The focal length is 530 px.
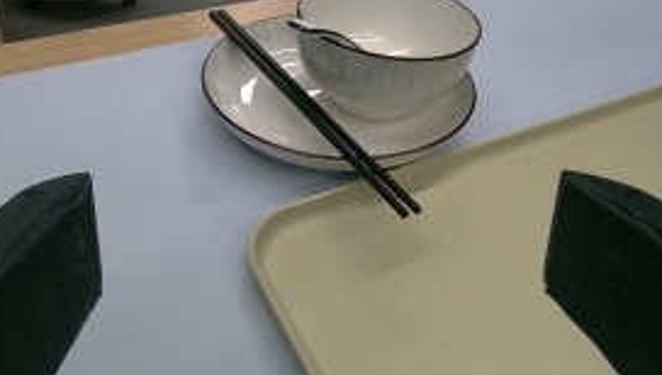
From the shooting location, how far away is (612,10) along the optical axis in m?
0.545

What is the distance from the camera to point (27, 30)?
5.172 feet

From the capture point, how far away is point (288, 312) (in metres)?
0.246

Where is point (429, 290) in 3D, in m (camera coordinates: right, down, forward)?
(0.047, 0.050, 0.267)

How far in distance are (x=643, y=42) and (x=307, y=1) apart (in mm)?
331

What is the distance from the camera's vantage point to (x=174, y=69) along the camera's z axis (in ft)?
1.306

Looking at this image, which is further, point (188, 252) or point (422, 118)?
point (422, 118)

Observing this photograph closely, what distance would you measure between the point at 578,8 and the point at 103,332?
0.524 m

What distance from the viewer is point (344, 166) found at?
297 millimetres

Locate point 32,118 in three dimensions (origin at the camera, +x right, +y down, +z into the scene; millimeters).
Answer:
(-204, -47, 337)

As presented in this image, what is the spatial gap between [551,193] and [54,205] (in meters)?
0.306

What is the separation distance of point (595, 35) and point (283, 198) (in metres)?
0.360

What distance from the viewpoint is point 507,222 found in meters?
0.308

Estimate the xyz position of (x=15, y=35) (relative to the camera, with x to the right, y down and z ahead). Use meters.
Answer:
(-0.998, -0.482, 1.545)

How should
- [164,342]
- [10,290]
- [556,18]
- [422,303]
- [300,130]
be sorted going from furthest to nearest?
[556,18], [300,130], [422,303], [164,342], [10,290]

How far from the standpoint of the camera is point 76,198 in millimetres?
81

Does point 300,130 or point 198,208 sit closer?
point 198,208

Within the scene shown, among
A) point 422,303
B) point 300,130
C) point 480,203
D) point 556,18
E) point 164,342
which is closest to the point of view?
point 164,342

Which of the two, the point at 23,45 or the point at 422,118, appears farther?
the point at 23,45

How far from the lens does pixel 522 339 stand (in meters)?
0.253

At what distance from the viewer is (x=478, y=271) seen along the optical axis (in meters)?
0.279

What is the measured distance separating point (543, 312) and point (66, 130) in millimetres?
300

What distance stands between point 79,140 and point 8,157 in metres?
0.043
